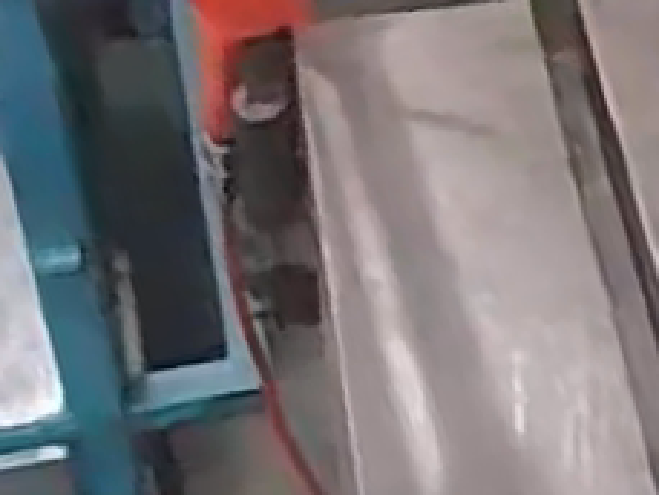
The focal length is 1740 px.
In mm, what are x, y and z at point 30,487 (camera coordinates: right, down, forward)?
(-190, 152, 1101)

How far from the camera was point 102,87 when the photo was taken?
75.87 inches

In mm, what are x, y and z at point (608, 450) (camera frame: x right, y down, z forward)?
(112, 81, 695)

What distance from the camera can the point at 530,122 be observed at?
2.617ft

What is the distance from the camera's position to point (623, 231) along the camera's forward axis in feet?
2.515

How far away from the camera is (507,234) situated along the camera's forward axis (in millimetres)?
781

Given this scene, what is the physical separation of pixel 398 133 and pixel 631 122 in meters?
0.107

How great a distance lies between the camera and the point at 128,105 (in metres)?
1.937

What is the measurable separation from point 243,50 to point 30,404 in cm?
36.1

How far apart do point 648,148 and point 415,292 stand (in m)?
0.124

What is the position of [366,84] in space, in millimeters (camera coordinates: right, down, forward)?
(17, -76, 809)

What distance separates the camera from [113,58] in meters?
1.945

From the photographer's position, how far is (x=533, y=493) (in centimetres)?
66.5

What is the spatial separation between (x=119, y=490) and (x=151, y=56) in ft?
3.005

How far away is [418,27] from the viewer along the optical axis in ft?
2.657

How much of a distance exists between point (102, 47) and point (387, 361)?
1289 millimetres

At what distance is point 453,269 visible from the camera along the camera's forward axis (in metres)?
0.775

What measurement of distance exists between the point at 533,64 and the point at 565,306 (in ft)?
0.383
